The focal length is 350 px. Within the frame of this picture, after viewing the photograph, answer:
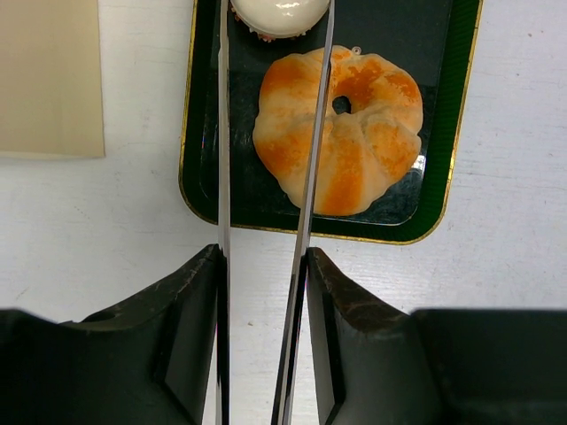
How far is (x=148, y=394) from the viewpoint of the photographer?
69 millimetres

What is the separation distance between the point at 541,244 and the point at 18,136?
349 mm

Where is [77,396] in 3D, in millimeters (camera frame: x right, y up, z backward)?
(-29, -27, -50)

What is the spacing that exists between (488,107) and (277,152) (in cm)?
16.7

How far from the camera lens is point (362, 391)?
6.1 cm

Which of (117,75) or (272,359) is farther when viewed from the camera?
(272,359)

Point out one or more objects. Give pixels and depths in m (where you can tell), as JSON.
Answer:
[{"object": "white ring", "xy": [279, 13]}, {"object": "black tray", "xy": [425, 27], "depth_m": 0.240}, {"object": "golden segmented bun", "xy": [354, 132], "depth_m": 0.203}]

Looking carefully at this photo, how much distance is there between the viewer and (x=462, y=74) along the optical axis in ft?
0.751

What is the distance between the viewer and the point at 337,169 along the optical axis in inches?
7.87

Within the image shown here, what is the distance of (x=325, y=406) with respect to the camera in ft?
0.323

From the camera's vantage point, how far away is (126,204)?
25.1 cm

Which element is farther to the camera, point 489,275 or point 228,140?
point 489,275

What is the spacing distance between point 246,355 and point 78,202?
0.170 metres

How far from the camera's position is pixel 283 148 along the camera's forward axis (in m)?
0.208

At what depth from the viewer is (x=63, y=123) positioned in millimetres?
189

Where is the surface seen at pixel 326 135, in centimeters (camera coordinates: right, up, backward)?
(2.9, 4.7, -20.3)

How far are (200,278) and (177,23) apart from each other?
0.661ft
